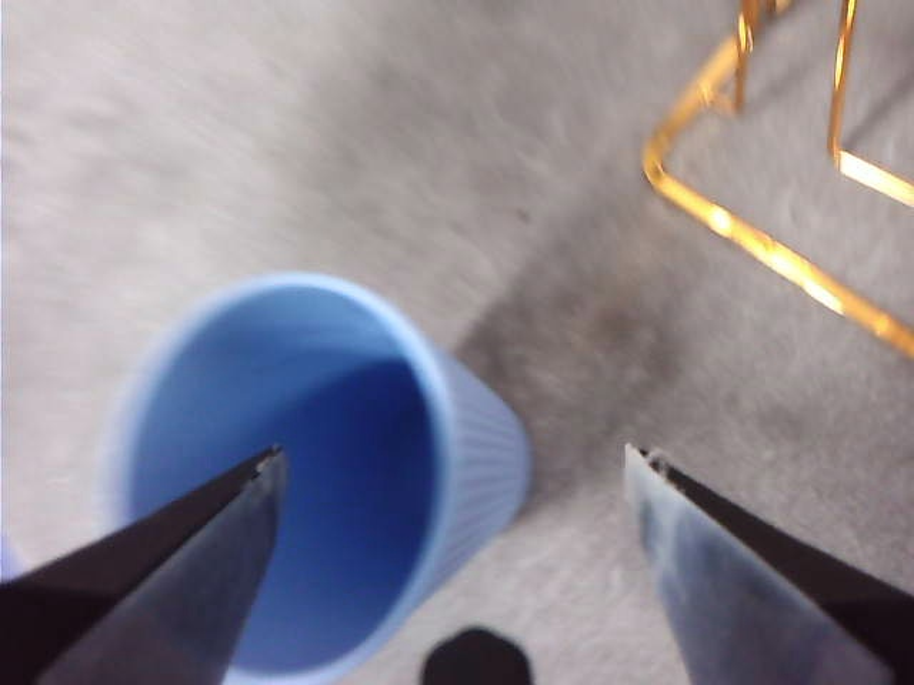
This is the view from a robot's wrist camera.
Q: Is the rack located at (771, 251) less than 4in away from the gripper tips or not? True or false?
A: False
